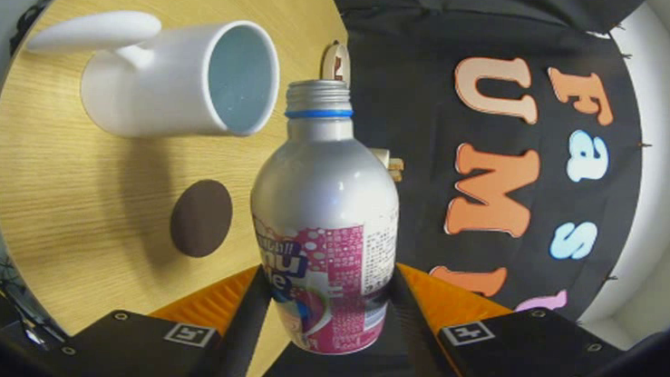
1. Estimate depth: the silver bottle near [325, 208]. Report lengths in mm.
Close to 107 millimeters.
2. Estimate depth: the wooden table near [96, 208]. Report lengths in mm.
Close to 143 millimeters.
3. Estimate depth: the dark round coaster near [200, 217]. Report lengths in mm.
Close to 268 millimeters.
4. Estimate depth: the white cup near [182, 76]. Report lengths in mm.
Close to 123 millimeters.
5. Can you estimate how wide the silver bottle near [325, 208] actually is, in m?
Probably around 0.062 meters.
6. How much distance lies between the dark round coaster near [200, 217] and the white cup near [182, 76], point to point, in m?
It's about 0.191 meters.
